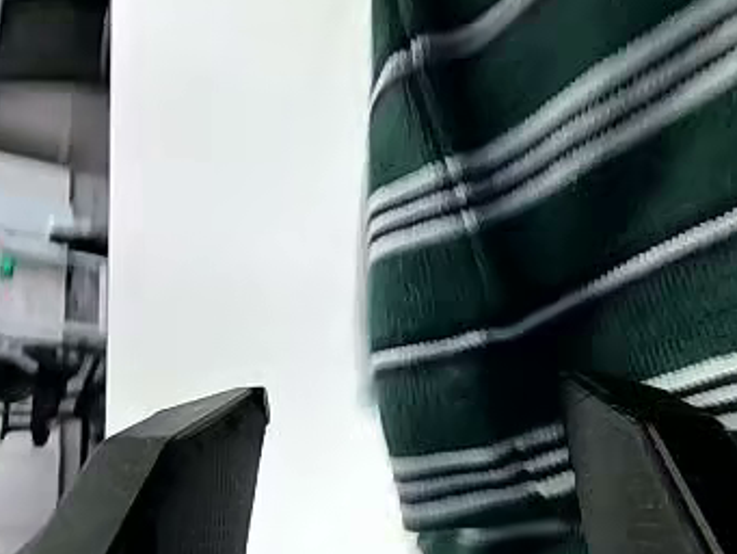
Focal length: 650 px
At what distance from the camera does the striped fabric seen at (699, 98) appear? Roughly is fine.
0.09 metres.
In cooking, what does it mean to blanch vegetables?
Boil briefly, then cool in ice water
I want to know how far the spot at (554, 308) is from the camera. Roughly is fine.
0.10 metres.
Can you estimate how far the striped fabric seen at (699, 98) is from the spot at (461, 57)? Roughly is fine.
0.05 metres.
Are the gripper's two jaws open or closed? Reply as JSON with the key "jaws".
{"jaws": "open"}
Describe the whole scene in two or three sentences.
A dark green fabric with pale stripes lies on a plain white surface, with two dark gripper jaws reaching in from the bottom of the photo. Along the left edge, past the white surface, there is a blurry background with grey and black shapes.
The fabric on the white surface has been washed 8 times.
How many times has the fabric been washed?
The fabric has been washed 8 times.
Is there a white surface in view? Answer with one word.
Yes
